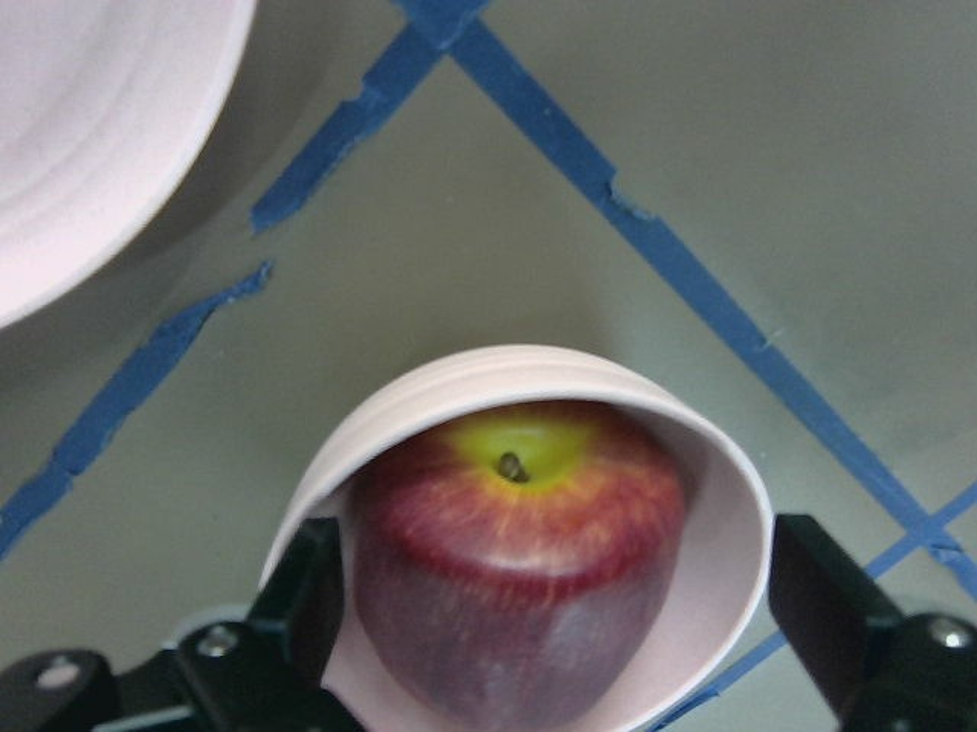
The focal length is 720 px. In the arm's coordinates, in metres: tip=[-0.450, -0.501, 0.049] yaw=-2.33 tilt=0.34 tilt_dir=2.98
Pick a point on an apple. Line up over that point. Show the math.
Apple: at (516, 529)
Going straight down, the gripper lands at: (552, 536)
Gap right in the image ~ -0.010 m
Gap up in the image ~ 0.012 m
Image right, in the arm's axes = (cos(yaw), sin(yaw)) = (cos(-2.33), sin(-2.33)) = (-0.688, -0.725)
Image up, in the arm's axes = (-sin(yaw), cos(yaw)) = (0.725, -0.688)
Move = gap right * image right + gap up * image up = -0.010 * (-0.688, -0.725) + 0.012 * (0.725, -0.688) = (0.016, -0.001) m
Goal = tip + move = (-0.450, -0.501) + (0.016, -0.001) = (-0.434, -0.502) m
Distance to move = sqrt(0.016**2 + (-0.001)**2) = 0.016 m
Lined up to begin with (within 0.02 m)? 0.016 < 0.02, so yes
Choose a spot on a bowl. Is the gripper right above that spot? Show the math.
Bowl: at (724, 552)
Going straight down, the gripper lands at: (552, 536)
Gap right in the image ~ 0.046 m
Gap up in the image ~ -0.018 m
Image right, in the arm's axes = (cos(yaw), sin(yaw)) = (cos(-2.33), sin(-2.33)) = (-0.688, -0.725)
Image up, in the arm's axes = (-sin(yaw), cos(yaw)) = (0.725, -0.688)
Move = gap right * image right + gap up * image up = 0.046 * (-0.688, -0.725) + (-0.018) * (0.725, -0.688) = (-0.045, -0.021) m
Goal = tip + move = (-0.450, -0.501) + (-0.045, -0.021) = (-0.495, -0.522) m
Distance to move = sqrt((-0.045)**2 + (-0.021)**2) = 0.050 m
Lined up (within 0.02 m)? 0.050 >= 0.02, so no
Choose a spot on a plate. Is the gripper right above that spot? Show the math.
Plate: at (113, 87)
Going straight down, the gripper lands at: (552, 536)
Gap right in the image ~ -0.077 m
Gap up in the image ~ 0.095 m
Image right, in the arm's axes = (cos(yaw), sin(yaw)) = (cos(-2.33), sin(-2.33)) = (-0.688, -0.725)
Image up, in the arm's axes = (-sin(yaw), cos(yaw)) = (0.725, -0.688)
Move = gap right * image right + gap up * image up = -0.077 * (-0.688, -0.725) + 0.095 * (0.725, -0.688) = (0.122, -0.010) m
Goal = tip + move = (-0.450, -0.501) + (0.122, -0.010) = (-0.328, -0.511) m
Distance to move = sqrt(0.122**2 + (-0.010)**2) = 0.122 m
Lined up (within 0.02 m)? 0.122 >= 0.02, so no
